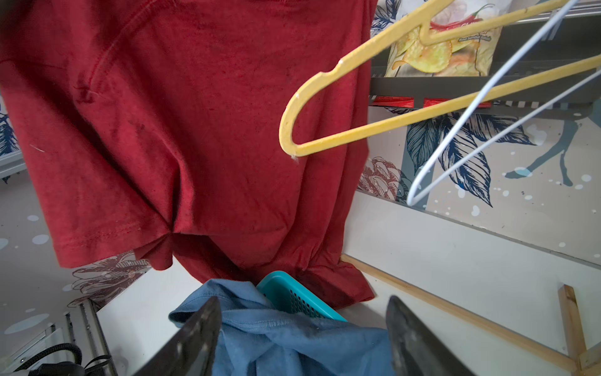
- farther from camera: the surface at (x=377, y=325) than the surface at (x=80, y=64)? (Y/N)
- Y
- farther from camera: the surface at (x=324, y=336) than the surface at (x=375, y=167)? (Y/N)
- N
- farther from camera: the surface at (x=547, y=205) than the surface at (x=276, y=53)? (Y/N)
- Y
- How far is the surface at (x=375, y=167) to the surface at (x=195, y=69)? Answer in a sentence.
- Measured in 3D, the distance from the surface at (x=375, y=167) to the surface at (x=195, y=69) is 58 centimeters.
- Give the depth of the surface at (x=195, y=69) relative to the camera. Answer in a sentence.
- Looking through the camera, the surface at (x=195, y=69) is about 25 centimeters away.
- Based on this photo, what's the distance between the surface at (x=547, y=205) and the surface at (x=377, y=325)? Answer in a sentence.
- The 3D distance between the surface at (x=547, y=205) and the surface at (x=377, y=325) comes to 45 centimeters.
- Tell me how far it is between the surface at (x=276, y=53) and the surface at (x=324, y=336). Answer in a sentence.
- The distance of the surface at (x=276, y=53) from the surface at (x=324, y=336) is about 36 centimeters.
